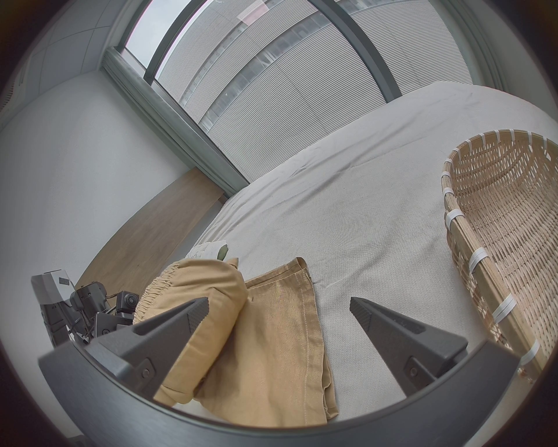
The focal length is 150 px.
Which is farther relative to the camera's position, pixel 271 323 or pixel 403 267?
pixel 271 323

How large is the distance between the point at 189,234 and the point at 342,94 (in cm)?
151.5

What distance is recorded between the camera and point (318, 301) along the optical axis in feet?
0.619

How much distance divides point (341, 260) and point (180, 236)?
114.3 centimetres

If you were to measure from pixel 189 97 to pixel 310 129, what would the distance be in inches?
44.58

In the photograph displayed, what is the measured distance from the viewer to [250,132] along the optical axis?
3.638 ft

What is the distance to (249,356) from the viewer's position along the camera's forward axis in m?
0.172

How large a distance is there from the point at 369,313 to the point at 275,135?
49.30 inches

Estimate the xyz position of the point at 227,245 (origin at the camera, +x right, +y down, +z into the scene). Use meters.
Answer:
(-0.200, 0.083, 0.574)

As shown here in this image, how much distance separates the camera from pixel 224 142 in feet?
4.001

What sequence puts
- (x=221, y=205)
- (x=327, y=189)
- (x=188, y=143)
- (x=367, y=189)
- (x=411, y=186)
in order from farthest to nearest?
1. (x=221, y=205)
2. (x=188, y=143)
3. (x=327, y=189)
4. (x=367, y=189)
5. (x=411, y=186)

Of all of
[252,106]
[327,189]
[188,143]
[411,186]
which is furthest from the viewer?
[188,143]

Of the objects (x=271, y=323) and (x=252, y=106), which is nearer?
(x=271, y=323)

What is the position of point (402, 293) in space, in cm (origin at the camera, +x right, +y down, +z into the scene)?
(13.1, 7.2, 12.1)

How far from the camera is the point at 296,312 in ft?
0.626

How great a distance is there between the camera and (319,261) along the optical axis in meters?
0.236

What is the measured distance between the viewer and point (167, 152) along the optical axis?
117.8cm

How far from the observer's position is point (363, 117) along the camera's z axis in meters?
0.666

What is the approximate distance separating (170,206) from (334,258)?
1234 mm

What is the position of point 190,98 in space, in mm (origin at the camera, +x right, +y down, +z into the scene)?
(-790, -1134, 989)

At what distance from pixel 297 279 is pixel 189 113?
1.664m

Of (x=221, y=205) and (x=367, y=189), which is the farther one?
(x=221, y=205)

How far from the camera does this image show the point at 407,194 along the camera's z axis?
19.7cm
